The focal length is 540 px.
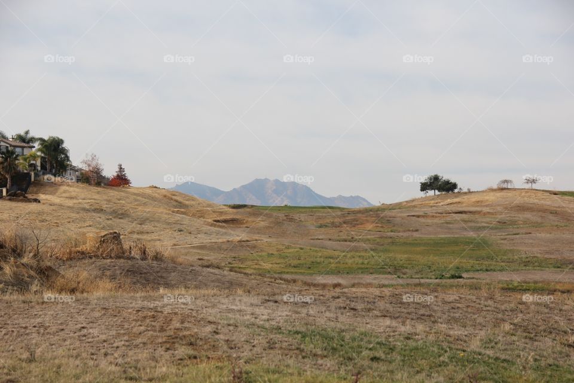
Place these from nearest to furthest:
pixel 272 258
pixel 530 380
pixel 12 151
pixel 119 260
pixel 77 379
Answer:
pixel 77 379
pixel 530 380
pixel 119 260
pixel 272 258
pixel 12 151

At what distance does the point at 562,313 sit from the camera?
19047 mm

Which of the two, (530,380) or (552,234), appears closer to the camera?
(530,380)

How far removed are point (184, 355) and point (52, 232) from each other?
37.8 meters

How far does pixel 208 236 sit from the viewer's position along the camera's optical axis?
58.7 metres

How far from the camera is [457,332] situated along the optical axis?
14938mm

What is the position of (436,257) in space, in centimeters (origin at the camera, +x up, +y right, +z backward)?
(-575, 1309, -4772)

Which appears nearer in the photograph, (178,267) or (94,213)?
(178,267)

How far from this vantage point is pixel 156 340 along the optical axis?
11742 millimetres

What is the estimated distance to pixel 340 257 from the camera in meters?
46.7

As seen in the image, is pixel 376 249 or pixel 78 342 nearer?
pixel 78 342

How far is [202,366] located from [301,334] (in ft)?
12.6

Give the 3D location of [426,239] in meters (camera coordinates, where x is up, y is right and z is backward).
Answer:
(-5.82, 16.80, -65.69)

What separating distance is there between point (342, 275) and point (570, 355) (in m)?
20.4

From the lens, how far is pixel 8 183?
73375 millimetres

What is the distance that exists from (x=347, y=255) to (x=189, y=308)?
34.0 metres

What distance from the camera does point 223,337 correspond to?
1240cm

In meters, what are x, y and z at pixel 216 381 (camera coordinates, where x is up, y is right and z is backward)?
(-3.07, -1.15, -8.80)

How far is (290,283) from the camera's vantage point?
90.3ft

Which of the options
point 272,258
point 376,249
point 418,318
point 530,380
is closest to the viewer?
point 530,380

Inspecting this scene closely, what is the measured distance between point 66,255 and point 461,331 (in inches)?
738

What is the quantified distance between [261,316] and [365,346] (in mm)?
3629

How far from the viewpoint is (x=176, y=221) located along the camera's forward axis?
65.6 metres
